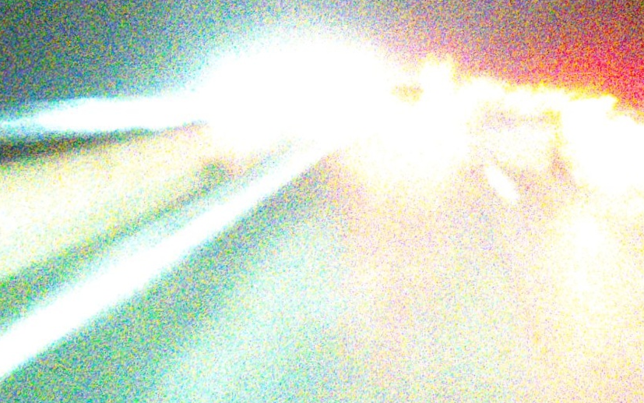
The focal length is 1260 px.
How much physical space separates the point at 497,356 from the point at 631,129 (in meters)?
11.0

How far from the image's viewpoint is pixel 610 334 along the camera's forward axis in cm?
797

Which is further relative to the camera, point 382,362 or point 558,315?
point 558,315

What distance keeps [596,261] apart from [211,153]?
1193cm

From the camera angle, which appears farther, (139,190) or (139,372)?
(139,190)

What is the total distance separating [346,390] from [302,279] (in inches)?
152

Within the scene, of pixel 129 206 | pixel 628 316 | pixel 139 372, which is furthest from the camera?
pixel 129 206

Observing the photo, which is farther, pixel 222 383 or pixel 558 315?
pixel 558 315

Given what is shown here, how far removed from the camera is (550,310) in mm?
8874

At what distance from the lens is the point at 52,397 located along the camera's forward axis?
21.6 feet

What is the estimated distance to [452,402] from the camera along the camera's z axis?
251 inches

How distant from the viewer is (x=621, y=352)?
24.4 ft

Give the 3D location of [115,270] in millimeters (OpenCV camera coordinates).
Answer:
(-1692, 538, 10681)

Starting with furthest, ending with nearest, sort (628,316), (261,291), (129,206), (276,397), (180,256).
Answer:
(129,206)
(180,256)
(261,291)
(628,316)
(276,397)

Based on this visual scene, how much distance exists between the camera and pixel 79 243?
12483 mm

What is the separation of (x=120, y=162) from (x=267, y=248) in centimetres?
357

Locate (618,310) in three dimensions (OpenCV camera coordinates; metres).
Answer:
(2.11, 0.74, 8.90)

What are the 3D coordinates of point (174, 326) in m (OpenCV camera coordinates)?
(-0.94, 0.76, 8.28)

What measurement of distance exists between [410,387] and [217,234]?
7.27 m

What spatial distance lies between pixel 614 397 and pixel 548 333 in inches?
65.1

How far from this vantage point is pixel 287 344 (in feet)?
25.5

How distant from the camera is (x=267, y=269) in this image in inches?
437

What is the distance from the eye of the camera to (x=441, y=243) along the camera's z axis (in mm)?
12993
